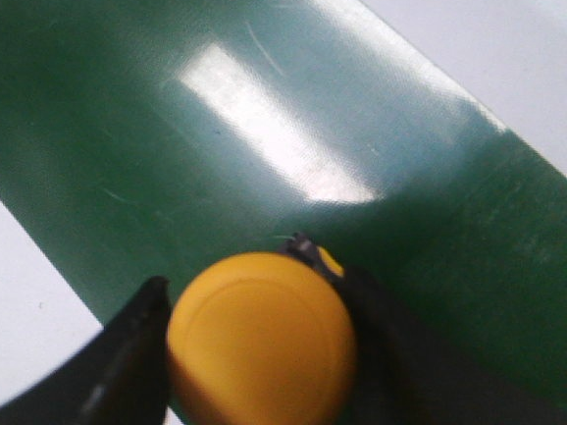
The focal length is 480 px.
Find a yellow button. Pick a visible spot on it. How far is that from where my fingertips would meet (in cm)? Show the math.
Where the fingertips would meet: pixel (262, 310), depth ~ 11.7 cm
Yellow button: pixel (260, 338), depth ~ 9.3 cm
Ahead = object depth - fingertip depth = 9.3 - 11.7 = -2.4 cm
Right of the fingertips ~ -0.1 cm
Down from the fingertips ~ -0.1 cm
Distance = sqrt(ahead**2 + right**2 + down**2) = sqrt((-2.4)**2 + (-0.1)**2 + (-0.1)**2) = 2.4 cm
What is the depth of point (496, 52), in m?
0.228
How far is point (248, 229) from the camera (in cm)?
17.3
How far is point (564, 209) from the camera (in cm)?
15.3
